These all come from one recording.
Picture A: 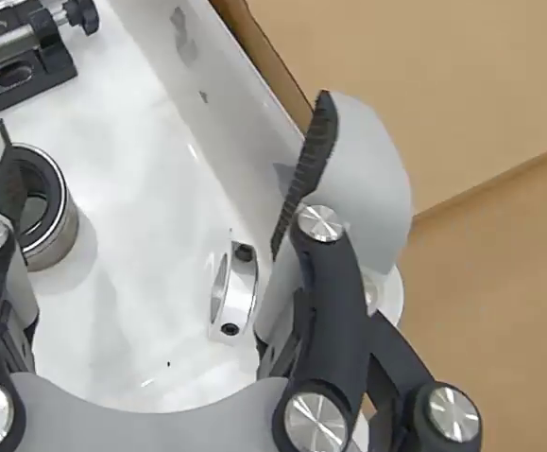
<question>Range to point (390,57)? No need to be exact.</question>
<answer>10 inches</answer>
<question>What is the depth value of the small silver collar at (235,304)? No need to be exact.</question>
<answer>10 inches</answer>
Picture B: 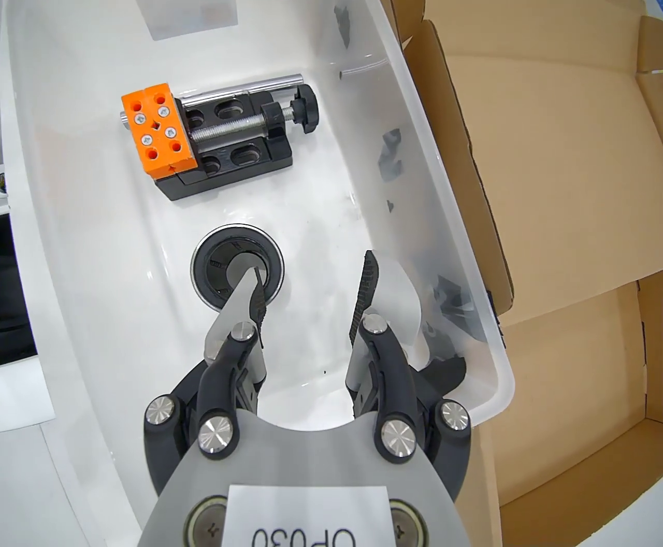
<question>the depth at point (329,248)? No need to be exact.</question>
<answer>9 inches</answer>
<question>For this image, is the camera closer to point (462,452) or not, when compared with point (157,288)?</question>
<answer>yes</answer>
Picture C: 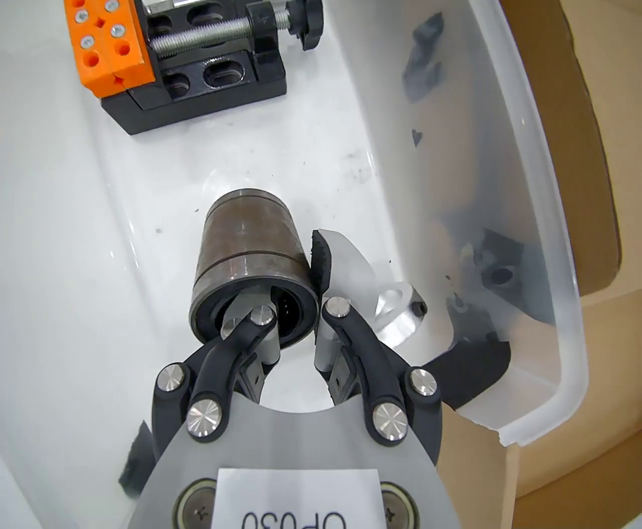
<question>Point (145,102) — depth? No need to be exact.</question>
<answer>5 inches</answer>
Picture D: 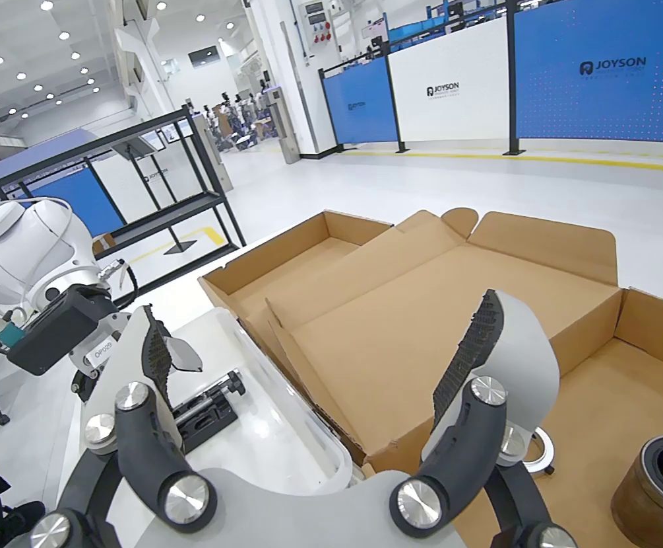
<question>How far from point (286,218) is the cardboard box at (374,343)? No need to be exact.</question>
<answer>104 inches</answer>
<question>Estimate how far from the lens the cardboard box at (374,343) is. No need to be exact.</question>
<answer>14 inches</answer>
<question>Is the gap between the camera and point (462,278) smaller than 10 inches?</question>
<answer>no</answer>
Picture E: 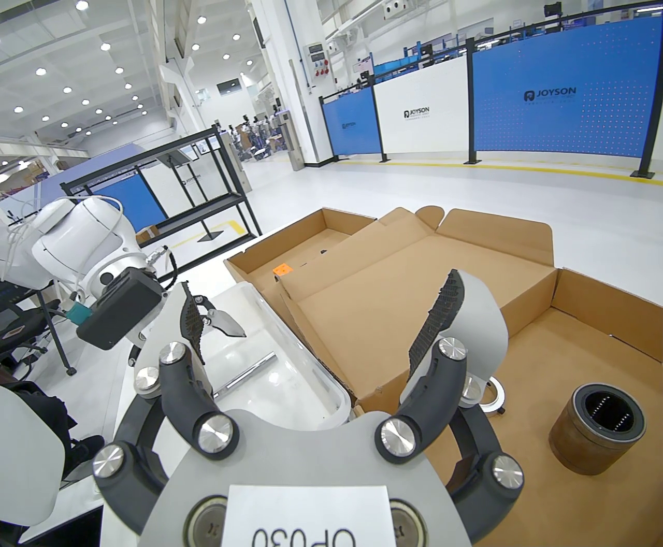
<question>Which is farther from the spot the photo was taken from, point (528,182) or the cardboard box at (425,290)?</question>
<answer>point (528,182)</answer>
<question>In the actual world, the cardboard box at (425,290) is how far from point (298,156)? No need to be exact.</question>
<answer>188 inches</answer>
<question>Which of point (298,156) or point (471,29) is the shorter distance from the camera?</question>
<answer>point (471,29)</answer>
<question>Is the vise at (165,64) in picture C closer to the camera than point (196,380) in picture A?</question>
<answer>yes</answer>
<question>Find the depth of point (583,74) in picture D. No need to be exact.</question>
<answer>85 inches</answer>
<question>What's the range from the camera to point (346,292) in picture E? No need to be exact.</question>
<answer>16 inches</answer>
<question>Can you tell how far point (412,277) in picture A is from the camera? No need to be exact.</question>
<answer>12 inches</answer>
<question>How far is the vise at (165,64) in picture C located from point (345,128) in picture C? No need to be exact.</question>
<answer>4 inches</answer>
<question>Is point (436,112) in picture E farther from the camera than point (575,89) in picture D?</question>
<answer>yes</answer>
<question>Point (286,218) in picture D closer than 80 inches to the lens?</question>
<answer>no</answer>
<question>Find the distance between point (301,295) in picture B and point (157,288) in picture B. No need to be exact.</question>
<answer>4 inches</answer>
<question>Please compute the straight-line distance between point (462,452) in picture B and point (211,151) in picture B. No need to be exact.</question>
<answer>9 inches</answer>
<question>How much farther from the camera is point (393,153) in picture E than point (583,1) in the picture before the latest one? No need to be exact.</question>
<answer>56 inches</answer>
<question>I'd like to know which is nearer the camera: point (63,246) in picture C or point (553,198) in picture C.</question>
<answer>point (553,198) in picture C</answer>
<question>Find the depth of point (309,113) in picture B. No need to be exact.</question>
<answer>8 inches</answer>
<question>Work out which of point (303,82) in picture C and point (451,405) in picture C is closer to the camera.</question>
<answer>point (451,405) in picture C</answer>
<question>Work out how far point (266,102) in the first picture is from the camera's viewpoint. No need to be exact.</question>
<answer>8 inches</answer>
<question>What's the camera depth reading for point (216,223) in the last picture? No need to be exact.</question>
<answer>123 inches</answer>
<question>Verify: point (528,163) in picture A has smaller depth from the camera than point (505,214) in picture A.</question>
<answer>yes</answer>
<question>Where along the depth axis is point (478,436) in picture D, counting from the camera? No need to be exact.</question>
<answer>3 inches</answer>
